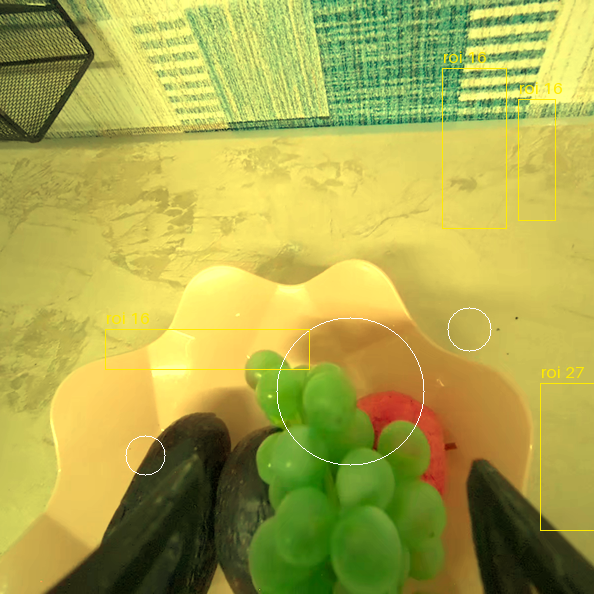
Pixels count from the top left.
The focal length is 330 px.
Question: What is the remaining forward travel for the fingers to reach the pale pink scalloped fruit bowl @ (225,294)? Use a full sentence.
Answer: Only counting the approach direction, the pale pink scalloped fruit bowl @ (225,294) is forward of the fingertip plane by 5.4 inches.

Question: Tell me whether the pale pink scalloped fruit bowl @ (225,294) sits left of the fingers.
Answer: yes

